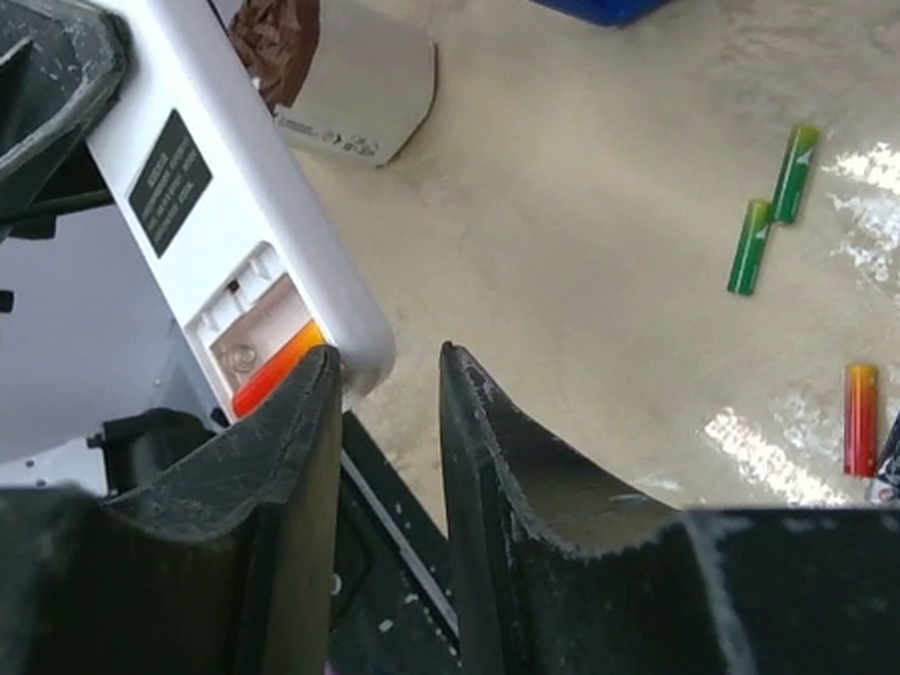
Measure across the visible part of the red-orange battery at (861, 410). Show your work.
True size ≈ 4.2 cm
Edges: (861, 365), (861, 476)
Size in pixels = 476 − 365 = 111 px
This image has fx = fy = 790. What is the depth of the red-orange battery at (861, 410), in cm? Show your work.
Distance from the camera = focal length × true size ÷ size in pixels = 790 × 4.2 ÷ 111 = 29.9 cm
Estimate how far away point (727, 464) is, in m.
0.343
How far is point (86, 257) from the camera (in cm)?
72.6
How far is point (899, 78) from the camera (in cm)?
31.7
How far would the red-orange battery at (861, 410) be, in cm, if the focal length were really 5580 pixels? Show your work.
Distance from the camera = focal length × true size ÷ size in pixels = 5580 × 4.2 ÷ 111 = 211.1 cm
